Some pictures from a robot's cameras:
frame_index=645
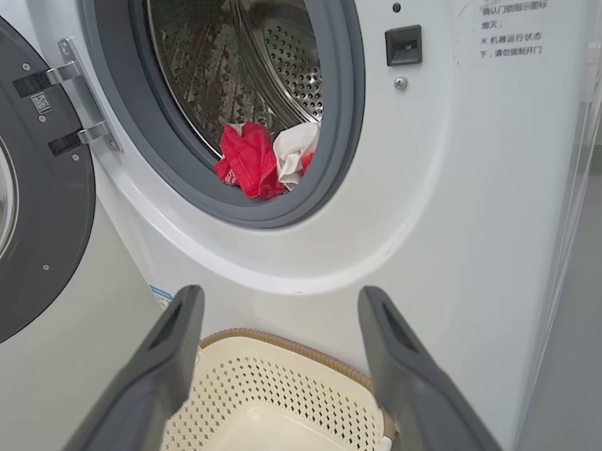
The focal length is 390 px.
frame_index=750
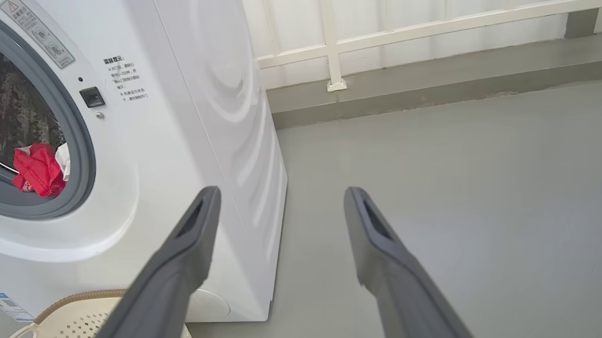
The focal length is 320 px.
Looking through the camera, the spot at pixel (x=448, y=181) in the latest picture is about 0.822m away.
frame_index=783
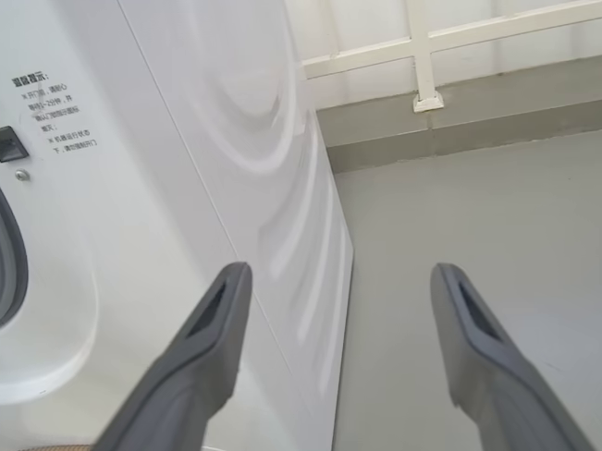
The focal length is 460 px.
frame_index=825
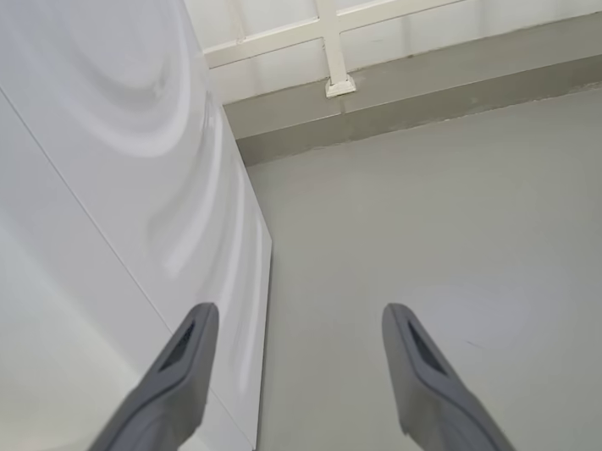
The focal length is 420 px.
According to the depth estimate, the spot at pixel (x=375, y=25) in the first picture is 0.269m from the camera.
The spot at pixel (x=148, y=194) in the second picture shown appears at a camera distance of 0.391m.
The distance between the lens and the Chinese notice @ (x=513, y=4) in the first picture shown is 0.209m.
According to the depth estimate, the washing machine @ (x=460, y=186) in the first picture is 0.271m from the camera.
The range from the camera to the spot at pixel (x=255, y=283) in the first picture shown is 0.487m.
